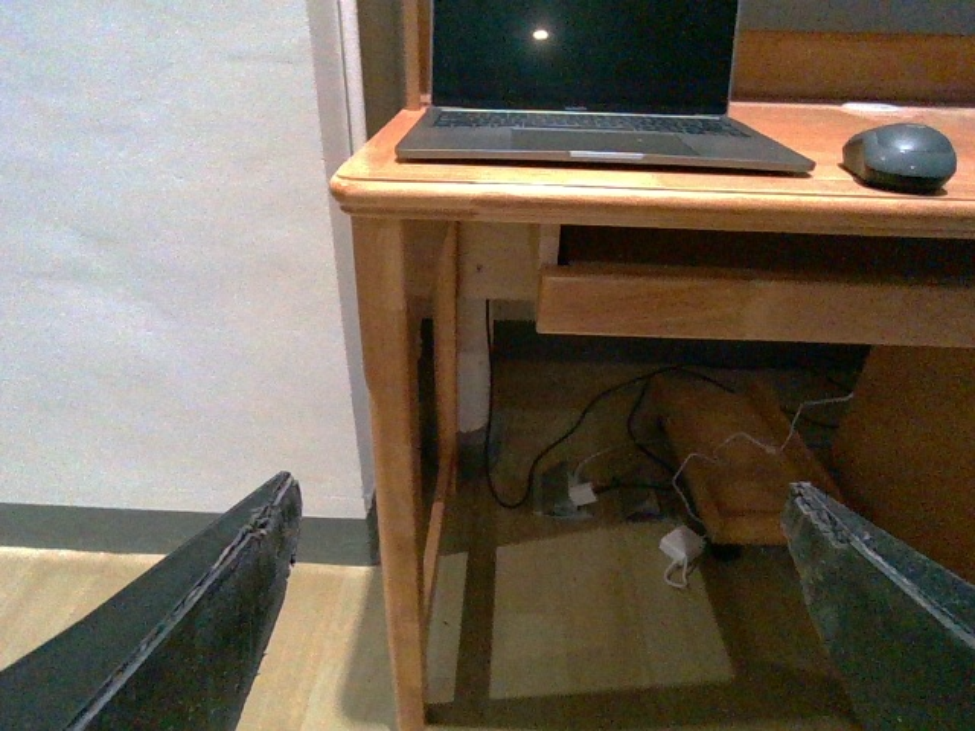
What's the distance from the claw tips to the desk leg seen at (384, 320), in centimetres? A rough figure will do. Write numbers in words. Thirty-eight centimetres
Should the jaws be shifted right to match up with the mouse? Yes
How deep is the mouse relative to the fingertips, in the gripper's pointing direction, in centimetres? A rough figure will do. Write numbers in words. Thirty-four centimetres
